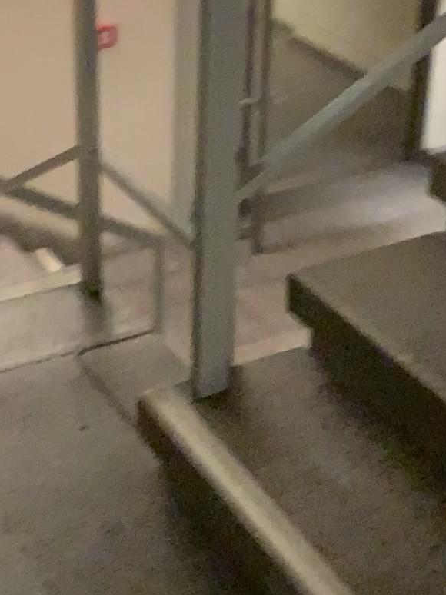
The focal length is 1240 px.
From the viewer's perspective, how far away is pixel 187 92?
1.80 meters

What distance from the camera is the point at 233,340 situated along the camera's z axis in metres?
2.09

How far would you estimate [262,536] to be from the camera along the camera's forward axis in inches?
69.4

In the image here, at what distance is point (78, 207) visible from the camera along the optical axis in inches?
93.5

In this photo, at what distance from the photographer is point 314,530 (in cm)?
179

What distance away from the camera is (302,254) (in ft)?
7.16

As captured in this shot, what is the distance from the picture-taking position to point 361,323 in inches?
77.8

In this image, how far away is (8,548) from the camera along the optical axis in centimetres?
197

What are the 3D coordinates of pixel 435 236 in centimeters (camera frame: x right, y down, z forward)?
(38, -11, 226)

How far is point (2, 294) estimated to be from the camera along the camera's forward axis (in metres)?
2.69
